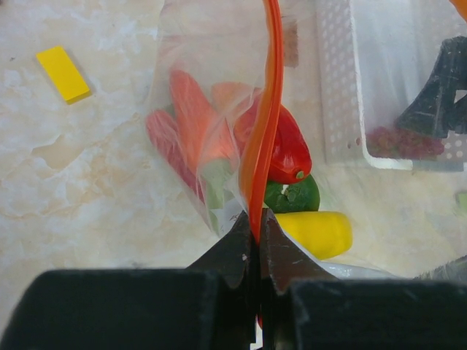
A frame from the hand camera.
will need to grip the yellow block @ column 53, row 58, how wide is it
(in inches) Around 0.9 inches, I'd say.
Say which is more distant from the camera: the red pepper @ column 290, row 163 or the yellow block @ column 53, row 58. That would be the yellow block.
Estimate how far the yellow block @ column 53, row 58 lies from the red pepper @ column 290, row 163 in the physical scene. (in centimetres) I'd say 24.4 centimetres.
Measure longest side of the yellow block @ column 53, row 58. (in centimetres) Roughly 5.3 centimetres at its longest.
